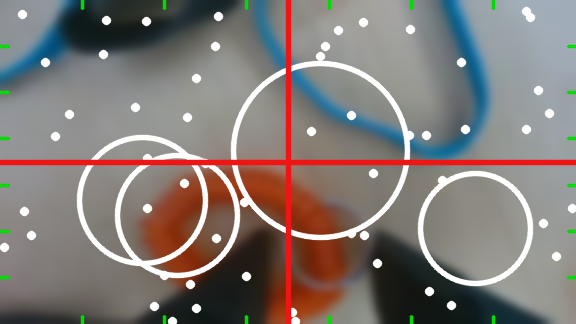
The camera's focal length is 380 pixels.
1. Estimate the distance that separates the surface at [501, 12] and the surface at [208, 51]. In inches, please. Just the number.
3.0
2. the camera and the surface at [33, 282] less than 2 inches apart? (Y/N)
N
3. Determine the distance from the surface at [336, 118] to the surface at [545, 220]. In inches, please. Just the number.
2.5
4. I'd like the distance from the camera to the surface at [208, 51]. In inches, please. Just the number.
3.9
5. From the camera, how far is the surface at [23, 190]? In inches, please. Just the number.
4.1
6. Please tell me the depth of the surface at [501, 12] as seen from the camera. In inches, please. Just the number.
3.8
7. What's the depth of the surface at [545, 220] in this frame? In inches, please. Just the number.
4.0
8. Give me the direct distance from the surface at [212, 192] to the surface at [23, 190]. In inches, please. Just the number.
2.2
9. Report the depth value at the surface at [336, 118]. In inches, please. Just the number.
4.0
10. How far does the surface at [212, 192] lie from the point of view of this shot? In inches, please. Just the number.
3.9
